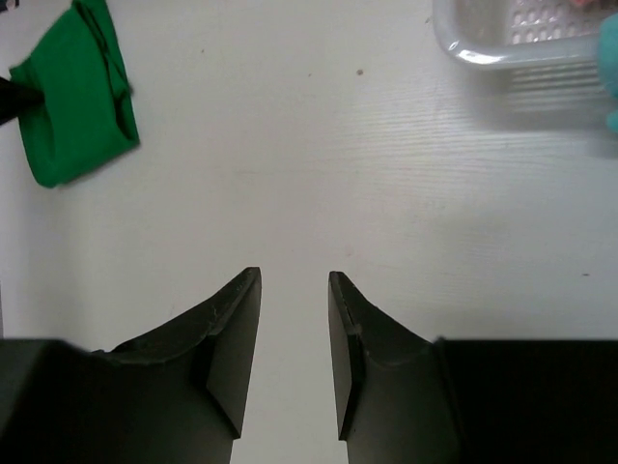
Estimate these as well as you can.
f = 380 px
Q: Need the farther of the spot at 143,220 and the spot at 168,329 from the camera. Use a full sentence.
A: Seen from the camera, of the spot at 143,220 and the spot at 168,329 the further one is the spot at 143,220.
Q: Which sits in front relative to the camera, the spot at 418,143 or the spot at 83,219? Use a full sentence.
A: Between the spot at 83,219 and the spot at 418,143, the nearer to the camera turns out to be the spot at 418,143.
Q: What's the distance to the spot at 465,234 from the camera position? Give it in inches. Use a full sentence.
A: In camera coordinates, the spot at 465,234 has a depth of 13.5 inches.
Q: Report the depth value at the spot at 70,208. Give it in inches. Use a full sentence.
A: The camera is separated from the spot at 70,208 by 24.0 inches.
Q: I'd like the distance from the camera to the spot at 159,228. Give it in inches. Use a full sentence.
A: The spot at 159,228 is at a depth of 20.4 inches.
